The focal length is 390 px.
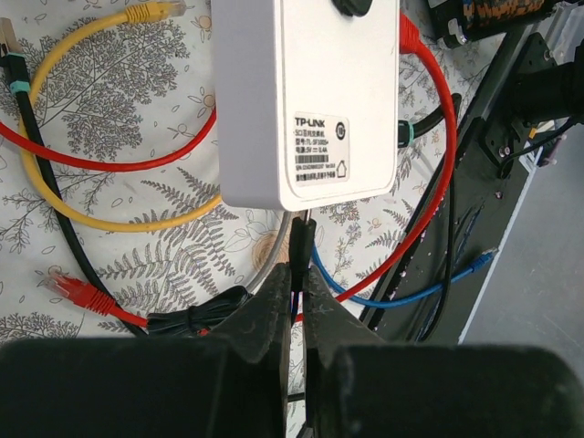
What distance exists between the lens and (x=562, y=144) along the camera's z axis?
0.571m

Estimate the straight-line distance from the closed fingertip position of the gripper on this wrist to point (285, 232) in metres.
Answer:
0.186

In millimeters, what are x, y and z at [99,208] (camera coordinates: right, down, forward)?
(-132, -7, 271)

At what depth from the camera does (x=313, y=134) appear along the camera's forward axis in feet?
0.346

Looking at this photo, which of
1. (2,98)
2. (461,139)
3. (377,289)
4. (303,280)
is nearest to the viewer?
(303,280)

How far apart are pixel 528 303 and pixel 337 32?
0.545m

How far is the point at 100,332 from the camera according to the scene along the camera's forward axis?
27.1 centimetres

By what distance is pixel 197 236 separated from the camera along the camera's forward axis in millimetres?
305

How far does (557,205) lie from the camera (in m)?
0.563

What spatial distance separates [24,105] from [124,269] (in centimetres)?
12.0

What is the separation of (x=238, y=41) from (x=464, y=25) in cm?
39.2

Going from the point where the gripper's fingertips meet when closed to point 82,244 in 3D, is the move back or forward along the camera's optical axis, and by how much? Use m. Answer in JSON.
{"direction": "forward", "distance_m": 0.117}

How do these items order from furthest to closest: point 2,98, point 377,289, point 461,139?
point 461,139 → point 377,289 → point 2,98

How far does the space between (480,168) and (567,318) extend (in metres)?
0.302

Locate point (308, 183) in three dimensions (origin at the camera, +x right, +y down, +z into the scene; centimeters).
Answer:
(0.5, -0.9, 10.5)

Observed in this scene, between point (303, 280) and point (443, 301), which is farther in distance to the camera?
point (443, 301)

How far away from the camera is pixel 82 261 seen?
0.854 ft

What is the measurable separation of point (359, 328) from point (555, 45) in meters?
0.656

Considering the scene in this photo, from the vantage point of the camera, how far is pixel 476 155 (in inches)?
18.29

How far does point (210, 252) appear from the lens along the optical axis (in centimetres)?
31.0

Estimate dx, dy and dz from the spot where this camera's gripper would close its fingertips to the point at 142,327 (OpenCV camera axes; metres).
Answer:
(-0.106, 0.056, 0.128)

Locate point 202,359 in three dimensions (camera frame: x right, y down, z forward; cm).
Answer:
(-0.8, 1.2, 3.4)

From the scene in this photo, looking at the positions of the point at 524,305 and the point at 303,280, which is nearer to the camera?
the point at 303,280

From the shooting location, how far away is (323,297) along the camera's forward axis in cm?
10.6

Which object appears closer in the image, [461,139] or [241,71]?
[241,71]

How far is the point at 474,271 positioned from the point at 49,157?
429 millimetres

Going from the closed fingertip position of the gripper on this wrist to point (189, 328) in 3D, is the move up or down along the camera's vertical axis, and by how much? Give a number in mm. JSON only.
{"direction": "down", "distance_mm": 35}
